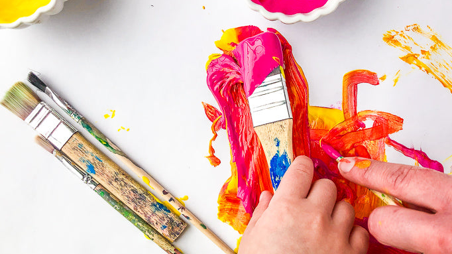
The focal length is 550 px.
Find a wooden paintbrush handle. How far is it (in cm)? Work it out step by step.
Location: (124, 187)
Endpoints: (68, 140), (179, 233)
Apparent span = √((179 − 68)² + (233 − 140)²) = 145 px
Actual span ≈ 9.3 cm
Depth = focal length × actual span ÷ apparent span = 550 × 9.3 ÷ 145 = 35.3 cm
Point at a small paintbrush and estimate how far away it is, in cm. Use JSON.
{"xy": [129, 163], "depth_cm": 34.6}
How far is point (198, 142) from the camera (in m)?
0.351
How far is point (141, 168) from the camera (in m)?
0.349
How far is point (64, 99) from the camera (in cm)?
35.1
